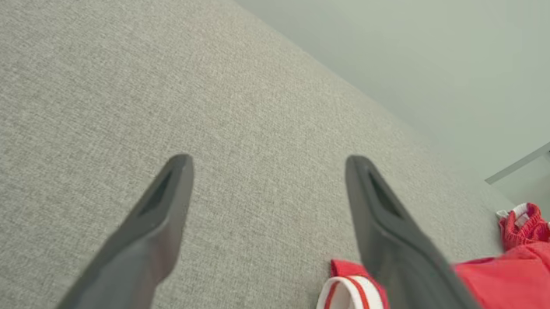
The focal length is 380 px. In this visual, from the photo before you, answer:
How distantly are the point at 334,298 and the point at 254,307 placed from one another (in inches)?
1.77

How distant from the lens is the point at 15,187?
153 mm

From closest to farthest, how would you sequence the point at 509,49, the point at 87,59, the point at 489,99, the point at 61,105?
the point at 61,105 → the point at 87,59 → the point at 509,49 → the point at 489,99

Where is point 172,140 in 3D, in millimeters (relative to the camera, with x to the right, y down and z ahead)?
(-58, -8, 215)

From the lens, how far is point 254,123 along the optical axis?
27.1 cm

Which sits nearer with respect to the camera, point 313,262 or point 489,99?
point 313,262

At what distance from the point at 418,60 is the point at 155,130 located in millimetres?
644

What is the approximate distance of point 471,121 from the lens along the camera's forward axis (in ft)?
2.656

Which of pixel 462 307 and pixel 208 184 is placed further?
pixel 208 184

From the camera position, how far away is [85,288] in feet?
0.217

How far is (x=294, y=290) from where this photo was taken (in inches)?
8.39

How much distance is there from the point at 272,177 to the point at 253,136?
33 millimetres

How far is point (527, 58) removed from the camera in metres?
0.711

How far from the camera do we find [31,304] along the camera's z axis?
0.139 m

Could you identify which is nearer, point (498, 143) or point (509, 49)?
point (509, 49)

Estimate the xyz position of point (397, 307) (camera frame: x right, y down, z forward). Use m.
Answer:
(0.024, 0.030, 0.077)

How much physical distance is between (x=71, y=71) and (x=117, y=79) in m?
0.024

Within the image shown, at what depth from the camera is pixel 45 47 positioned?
0.197 m

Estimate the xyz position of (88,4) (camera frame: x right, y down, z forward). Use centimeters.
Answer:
(-12.0, -9.7, 23.6)

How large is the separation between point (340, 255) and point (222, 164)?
0.095 metres

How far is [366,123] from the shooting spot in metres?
0.397

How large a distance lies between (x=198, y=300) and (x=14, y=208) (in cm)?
8.9

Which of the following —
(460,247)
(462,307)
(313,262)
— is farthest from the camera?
(460,247)
